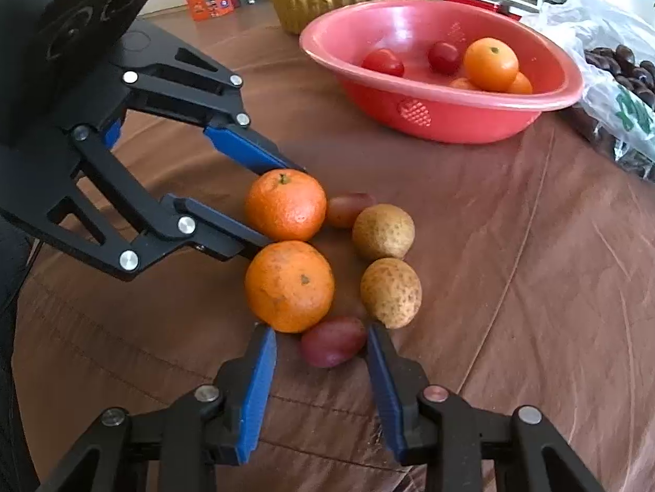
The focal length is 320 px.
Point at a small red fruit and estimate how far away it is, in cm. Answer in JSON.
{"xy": [333, 342], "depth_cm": 11.7}
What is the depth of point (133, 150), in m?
0.24
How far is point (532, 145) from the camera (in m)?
0.18
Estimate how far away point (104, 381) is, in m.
0.13
